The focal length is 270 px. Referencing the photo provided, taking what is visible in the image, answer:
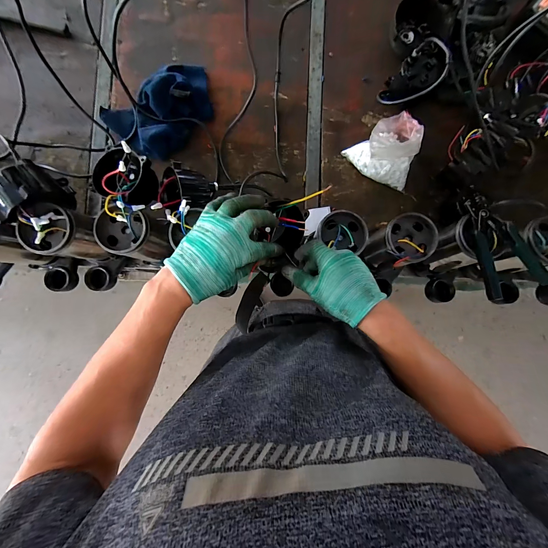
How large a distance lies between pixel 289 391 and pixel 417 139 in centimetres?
57.2

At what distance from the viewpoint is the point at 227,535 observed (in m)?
0.157

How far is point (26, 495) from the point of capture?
9.96 inches

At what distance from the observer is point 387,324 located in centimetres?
33.4

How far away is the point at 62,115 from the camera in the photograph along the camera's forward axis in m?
0.664

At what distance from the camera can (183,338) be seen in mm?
1388

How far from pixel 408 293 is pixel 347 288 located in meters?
1.230

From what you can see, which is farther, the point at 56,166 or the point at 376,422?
the point at 56,166

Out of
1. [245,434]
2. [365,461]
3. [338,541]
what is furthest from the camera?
[245,434]

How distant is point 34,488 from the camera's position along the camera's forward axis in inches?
10.20

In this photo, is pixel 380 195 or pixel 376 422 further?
pixel 380 195

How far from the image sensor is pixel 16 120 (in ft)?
2.212

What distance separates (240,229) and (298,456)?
246 mm

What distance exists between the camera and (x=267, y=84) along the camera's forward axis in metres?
0.645

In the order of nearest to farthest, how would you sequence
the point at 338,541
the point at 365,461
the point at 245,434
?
the point at 338,541
the point at 365,461
the point at 245,434

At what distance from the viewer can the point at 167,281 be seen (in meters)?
0.340

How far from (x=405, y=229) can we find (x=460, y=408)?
11.75 inches

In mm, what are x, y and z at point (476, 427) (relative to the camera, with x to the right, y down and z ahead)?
(241, 182, 307)

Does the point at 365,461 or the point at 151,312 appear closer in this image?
the point at 365,461

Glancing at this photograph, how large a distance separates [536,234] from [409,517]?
0.536m

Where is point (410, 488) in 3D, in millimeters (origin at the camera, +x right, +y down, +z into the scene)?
(90, 141, 172)

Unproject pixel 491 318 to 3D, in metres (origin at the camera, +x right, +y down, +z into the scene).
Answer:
(1.142, 0.236, 1.353)

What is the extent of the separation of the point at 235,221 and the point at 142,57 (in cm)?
61.1
